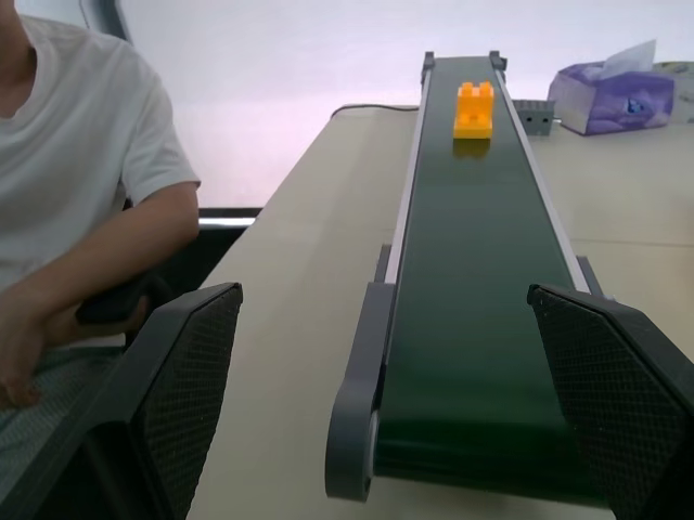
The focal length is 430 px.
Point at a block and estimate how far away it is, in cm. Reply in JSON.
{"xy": [475, 100], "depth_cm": 36.7}
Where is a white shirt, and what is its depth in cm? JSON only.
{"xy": [90, 143], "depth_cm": 63.1}
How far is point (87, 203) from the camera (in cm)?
64.3
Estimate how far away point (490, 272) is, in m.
0.201
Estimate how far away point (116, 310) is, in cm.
59.7
